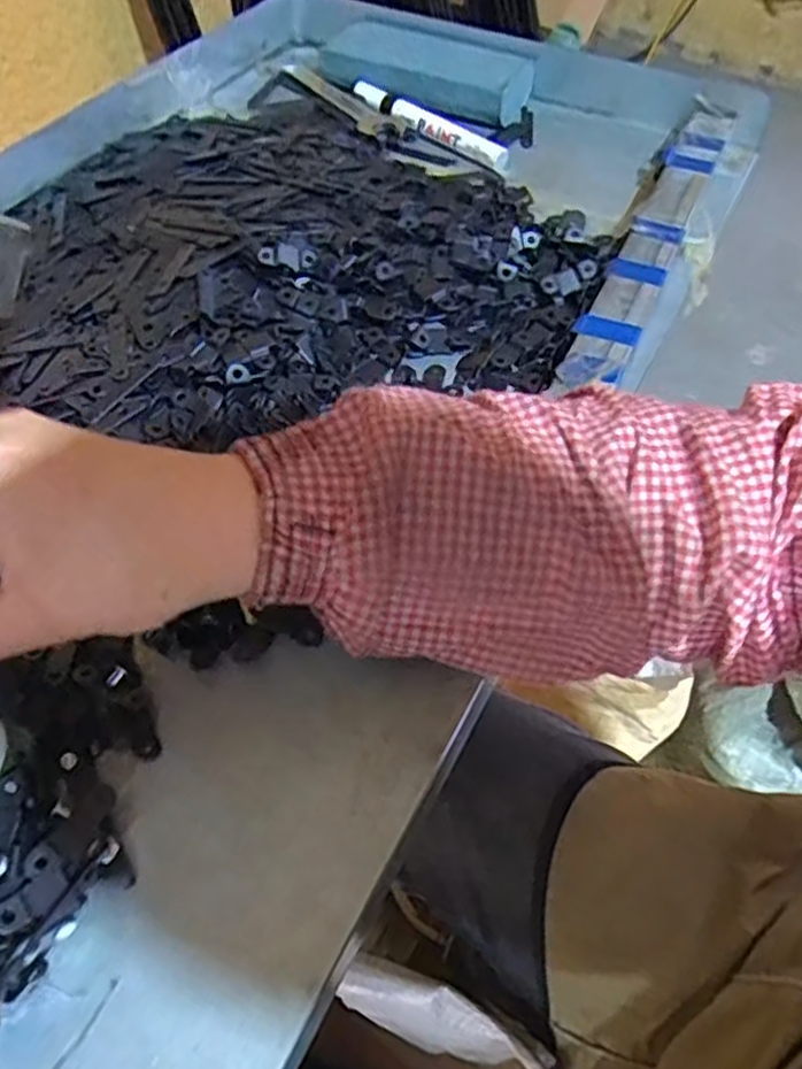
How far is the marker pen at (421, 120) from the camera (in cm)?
56.3
